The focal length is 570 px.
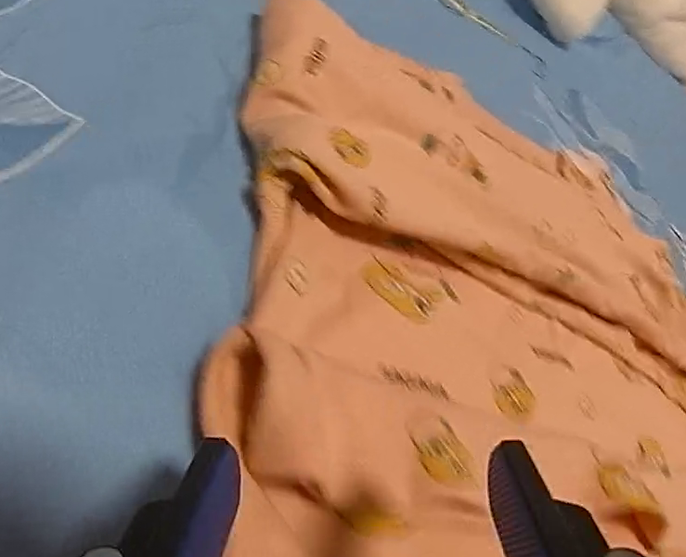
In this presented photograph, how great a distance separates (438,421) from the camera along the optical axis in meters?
0.202

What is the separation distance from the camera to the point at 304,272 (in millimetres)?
200

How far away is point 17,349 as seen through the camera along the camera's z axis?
137 mm

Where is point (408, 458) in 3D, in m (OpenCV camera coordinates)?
(0.022, 0.060, 0.185)

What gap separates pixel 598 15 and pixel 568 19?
4.1cm

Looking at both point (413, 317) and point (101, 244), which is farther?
point (413, 317)

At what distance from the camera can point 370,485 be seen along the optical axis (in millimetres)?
169

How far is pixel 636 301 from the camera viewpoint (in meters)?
0.353

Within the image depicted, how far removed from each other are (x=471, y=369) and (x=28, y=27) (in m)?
0.238

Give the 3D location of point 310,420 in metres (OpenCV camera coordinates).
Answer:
(-0.010, 0.043, 0.168)

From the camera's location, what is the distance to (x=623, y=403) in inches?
11.25

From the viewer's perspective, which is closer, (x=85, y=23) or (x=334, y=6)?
(x=85, y=23)

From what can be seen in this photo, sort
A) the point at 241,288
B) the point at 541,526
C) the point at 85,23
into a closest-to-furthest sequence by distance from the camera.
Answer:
the point at 541,526, the point at 241,288, the point at 85,23

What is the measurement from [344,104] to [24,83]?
0.472ft

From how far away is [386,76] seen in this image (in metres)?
0.290

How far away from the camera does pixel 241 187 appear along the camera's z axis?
0.216 meters

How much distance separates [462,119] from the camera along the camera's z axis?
0.343m

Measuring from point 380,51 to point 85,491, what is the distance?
11.57 inches

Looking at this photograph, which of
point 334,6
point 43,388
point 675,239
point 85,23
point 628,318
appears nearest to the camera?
point 43,388

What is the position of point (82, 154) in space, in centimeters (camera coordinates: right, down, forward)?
(-9.2, -4.4, 18.2)

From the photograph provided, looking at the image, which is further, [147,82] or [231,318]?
[147,82]

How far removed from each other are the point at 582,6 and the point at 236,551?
0.638 m

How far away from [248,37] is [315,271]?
14.5 centimetres
